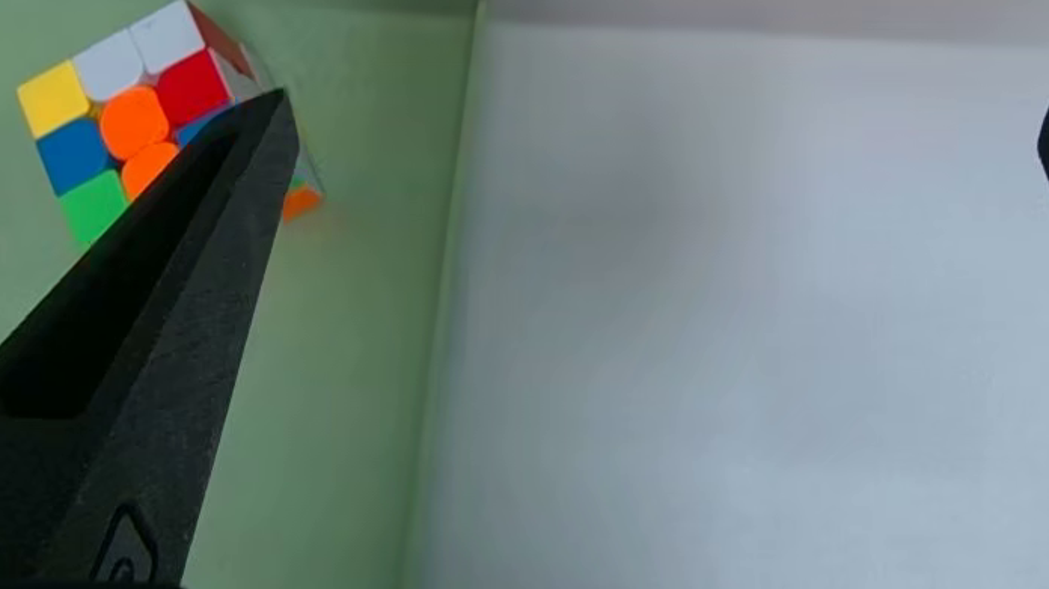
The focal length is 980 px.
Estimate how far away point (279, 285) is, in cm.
31.4
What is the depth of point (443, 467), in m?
0.30
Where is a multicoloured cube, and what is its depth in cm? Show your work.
Pixel: (121, 106)
Opposite edges: (46, 173), (217, 25)
Size in pixels = sqrt((217 - 46)**2 + (173 - 25)**2) = 226 px
Actual size ~ 6.2 cm
Distance = focal length * actual size / size in pixels = 980 * 6.2 / 226 = 26.9 cm
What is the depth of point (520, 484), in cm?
29.3
